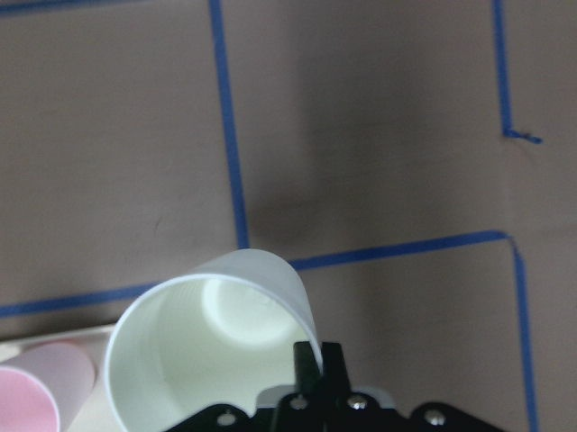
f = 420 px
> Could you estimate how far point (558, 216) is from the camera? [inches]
16.1
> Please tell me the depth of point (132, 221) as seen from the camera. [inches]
14.8
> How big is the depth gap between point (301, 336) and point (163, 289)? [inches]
1.4
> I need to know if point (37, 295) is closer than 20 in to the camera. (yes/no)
yes
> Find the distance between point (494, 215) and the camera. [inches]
15.9
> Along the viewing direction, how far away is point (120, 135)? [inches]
14.8
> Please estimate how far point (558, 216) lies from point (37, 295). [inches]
19.5
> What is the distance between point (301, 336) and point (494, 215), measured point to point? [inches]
11.0
